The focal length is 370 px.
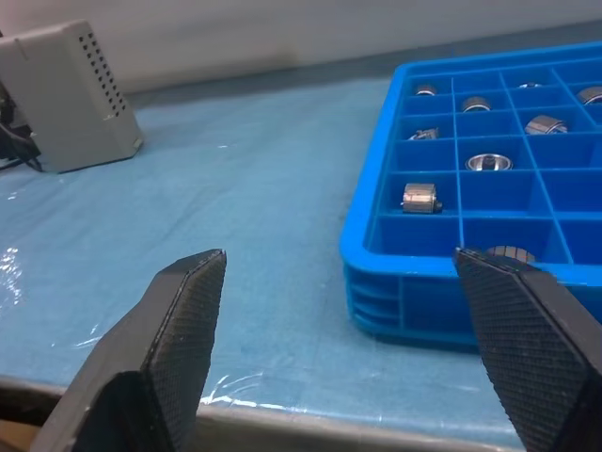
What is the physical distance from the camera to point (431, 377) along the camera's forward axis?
191mm

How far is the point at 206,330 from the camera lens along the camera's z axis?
0.09 m

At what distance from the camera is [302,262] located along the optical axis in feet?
0.94

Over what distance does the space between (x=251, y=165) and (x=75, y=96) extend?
277mm

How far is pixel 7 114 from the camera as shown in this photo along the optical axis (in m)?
0.58

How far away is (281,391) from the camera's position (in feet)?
0.67

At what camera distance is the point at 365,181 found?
0.25m

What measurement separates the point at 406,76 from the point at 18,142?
2.009 feet

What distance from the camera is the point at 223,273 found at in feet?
0.34

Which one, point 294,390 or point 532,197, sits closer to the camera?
point 294,390

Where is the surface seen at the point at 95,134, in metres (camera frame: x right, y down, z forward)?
(-0.305, -0.138, 0.540)

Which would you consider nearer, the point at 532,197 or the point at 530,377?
the point at 530,377

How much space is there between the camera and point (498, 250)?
0.22m

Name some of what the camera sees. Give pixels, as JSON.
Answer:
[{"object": "blue tray", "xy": [404, 254]}]

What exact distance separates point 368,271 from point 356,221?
0.04 metres

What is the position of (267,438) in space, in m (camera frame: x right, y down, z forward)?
(-0.019, 0.113, 0.196)

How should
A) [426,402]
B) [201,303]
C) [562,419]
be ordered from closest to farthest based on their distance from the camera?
[562,419] < [201,303] < [426,402]

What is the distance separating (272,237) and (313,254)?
4.8 centimetres
